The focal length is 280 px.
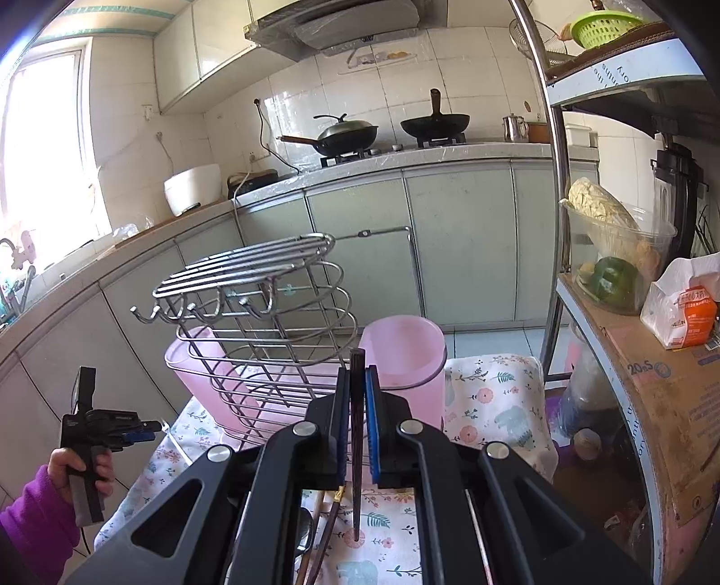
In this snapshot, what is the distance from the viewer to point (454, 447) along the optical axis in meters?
0.069

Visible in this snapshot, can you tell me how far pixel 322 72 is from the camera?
1138 mm

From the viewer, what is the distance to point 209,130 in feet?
4.774

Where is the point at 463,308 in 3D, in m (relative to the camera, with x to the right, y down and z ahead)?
(0.431, 0.010, 1.086)

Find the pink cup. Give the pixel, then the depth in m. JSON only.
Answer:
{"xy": [404, 356], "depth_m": 0.189}

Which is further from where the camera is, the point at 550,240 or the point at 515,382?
the point at 550,240

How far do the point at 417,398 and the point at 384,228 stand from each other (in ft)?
2.974

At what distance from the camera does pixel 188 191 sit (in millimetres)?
1066

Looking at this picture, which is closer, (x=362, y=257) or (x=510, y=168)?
(x=510, y=168)

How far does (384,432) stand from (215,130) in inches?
82.99

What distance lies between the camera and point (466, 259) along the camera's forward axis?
0.973m

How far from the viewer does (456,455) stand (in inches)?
2.58

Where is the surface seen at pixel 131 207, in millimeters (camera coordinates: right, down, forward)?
(-1183, -517, 1013)

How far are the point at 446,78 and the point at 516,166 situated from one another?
0.757m

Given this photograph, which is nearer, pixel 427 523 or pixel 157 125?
pixel 427 523

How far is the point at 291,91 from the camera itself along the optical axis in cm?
123.3

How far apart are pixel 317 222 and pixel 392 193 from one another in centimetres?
32.2

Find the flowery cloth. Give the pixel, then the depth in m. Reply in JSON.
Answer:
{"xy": [491, 405], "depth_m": 0.279}

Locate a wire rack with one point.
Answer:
[261,306]

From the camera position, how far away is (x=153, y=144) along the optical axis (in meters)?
1.072
